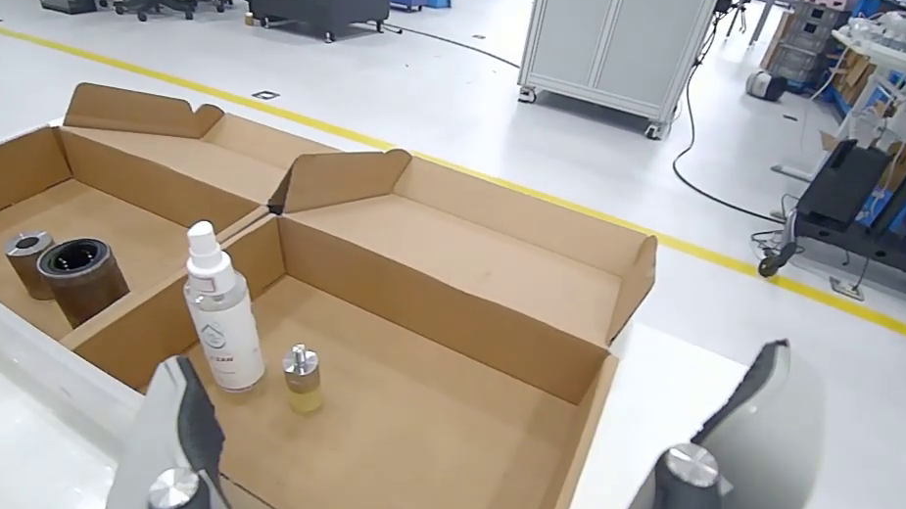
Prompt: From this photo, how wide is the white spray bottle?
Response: around 3.9 centimetres

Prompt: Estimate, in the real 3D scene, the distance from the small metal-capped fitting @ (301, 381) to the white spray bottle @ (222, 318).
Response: around 6.7 centimetres

